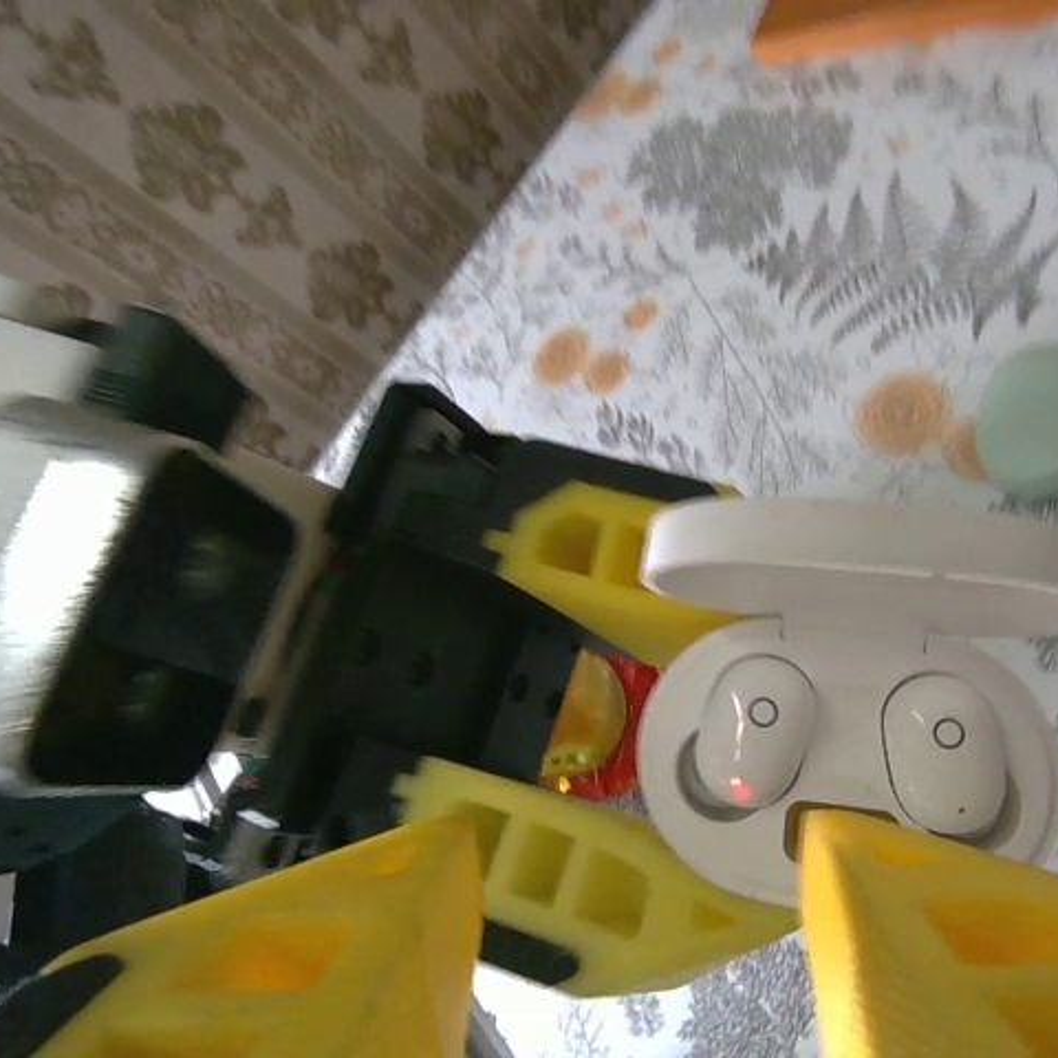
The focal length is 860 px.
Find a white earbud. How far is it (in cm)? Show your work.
Position in the image: (759, 715)
Edges: (732, 805), (777, 657)
Span in pixels = sqrt((777 - 732)^2 + (805 - 657)^2) = 155 px
Physical span ≈ 2.1 cm
Depth = focal length * physical span / span in pixels = 860 * 2.1 / 155 = 11.7 cm
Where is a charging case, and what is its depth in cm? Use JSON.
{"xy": [871, 596], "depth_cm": 10.9}
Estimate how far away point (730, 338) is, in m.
0.451
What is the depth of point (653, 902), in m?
0.124
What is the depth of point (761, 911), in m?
0.121
